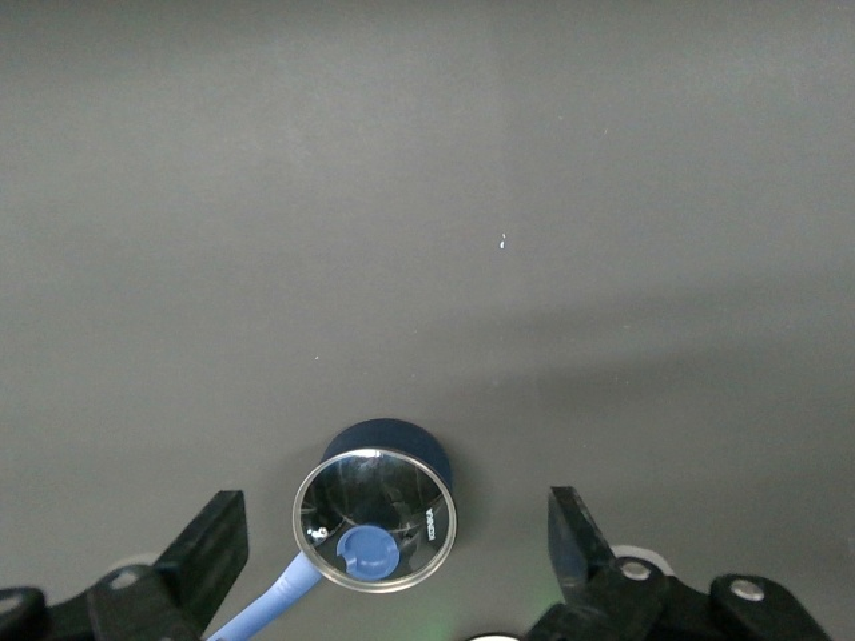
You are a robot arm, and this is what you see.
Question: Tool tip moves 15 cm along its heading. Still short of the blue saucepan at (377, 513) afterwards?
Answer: yes

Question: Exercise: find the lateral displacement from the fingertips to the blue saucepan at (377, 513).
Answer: left 0.049 m

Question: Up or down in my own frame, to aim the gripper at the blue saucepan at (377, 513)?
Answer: down

